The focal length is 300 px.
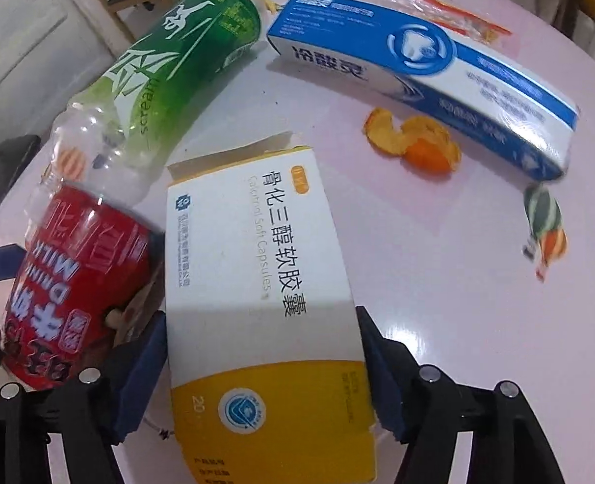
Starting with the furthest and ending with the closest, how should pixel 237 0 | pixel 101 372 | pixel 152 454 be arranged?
1. pixel 237 0
2. pixel 152 454
3. pixel 101 372

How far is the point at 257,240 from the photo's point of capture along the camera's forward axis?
4.33 inches

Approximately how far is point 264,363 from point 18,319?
9.8 cm

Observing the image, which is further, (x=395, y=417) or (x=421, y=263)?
(x=421, y=263)

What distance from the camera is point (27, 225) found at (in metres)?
0.18

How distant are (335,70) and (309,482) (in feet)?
0.70

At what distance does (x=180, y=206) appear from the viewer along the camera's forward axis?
0.12m

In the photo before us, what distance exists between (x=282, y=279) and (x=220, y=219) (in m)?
0.04

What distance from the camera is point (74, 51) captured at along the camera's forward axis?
3.093ft

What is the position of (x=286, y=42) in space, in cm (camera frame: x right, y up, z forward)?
(-0.3, 13.1, 16.7)

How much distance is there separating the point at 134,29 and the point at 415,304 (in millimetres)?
1375

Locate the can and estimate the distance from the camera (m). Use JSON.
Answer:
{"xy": [83, 278], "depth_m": 0.091}

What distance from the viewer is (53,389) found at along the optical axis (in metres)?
0.06

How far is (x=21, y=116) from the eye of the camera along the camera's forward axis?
91.5 cm

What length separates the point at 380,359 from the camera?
8.5 centimetres

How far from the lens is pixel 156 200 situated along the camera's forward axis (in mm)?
166

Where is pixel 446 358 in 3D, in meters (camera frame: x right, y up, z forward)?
(0.067, -0.050, 0.113)

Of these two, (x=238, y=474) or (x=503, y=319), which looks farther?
(x=503, y=319)
